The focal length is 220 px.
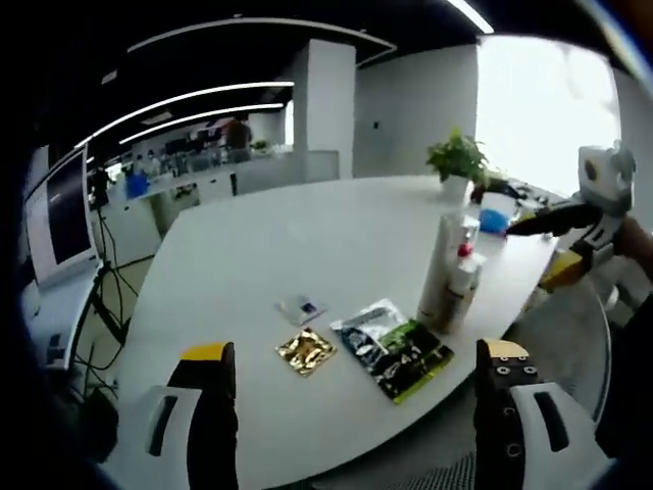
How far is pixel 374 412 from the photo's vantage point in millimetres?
197

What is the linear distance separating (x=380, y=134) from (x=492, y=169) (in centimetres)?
238.8

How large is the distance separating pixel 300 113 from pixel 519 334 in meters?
3.029

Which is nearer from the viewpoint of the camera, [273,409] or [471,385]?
[273,409]

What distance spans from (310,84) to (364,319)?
9.156 feet

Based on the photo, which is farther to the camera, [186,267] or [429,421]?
[186,267]

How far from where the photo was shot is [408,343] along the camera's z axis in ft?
0.927

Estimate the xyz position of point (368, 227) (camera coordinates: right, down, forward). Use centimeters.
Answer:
(6.3, -7.3, 65.0)

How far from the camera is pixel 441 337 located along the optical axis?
0.290 m

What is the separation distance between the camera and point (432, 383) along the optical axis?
0.225 metres

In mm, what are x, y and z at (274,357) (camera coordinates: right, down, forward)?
(-101, 147, 262)

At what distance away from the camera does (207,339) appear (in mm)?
271

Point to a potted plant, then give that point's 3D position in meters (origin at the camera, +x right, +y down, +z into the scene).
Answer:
[456,160], at (0.525, -0.437, 0.888)

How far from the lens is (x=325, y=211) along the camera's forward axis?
76.6 cm

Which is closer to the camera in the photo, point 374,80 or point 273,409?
point 273,409

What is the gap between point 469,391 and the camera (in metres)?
0.218

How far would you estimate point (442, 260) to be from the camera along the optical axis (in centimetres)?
24.6

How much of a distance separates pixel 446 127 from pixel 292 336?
2693 mm
